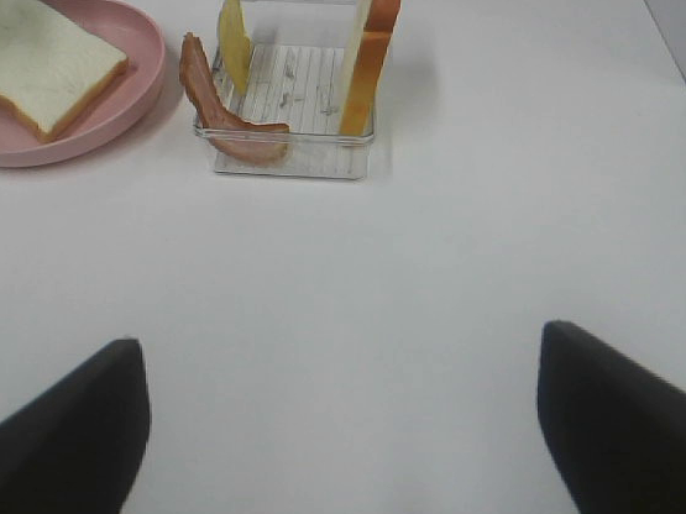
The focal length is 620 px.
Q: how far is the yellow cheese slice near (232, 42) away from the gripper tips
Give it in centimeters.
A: The Euclidean distance from the gripper fingertips to the yellow cheese slice near (232, 42) is 44.8 cm.
